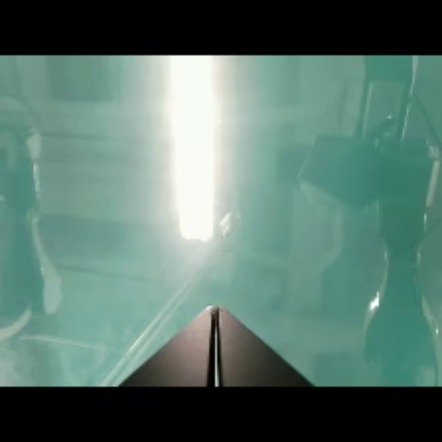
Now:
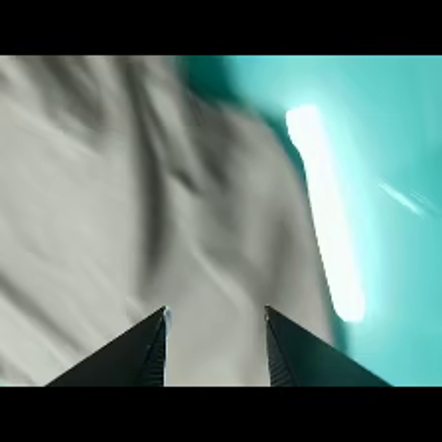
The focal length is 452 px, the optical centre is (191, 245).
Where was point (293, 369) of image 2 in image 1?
on the gripper
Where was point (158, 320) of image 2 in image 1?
on the gripper
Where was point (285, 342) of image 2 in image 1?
on the gripper
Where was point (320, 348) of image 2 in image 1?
on the gripper
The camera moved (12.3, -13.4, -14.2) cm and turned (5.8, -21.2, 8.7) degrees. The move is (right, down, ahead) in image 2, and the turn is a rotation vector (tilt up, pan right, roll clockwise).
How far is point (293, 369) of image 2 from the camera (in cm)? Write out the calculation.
Same point in image 1: it moves with the camera, so can't triangulate
Estimated depth: about 12.2 cm
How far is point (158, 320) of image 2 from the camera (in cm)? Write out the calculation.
Same point in image 1: it moves with the camera, so can't triangulate
Estimated depth: about 15.0 cm
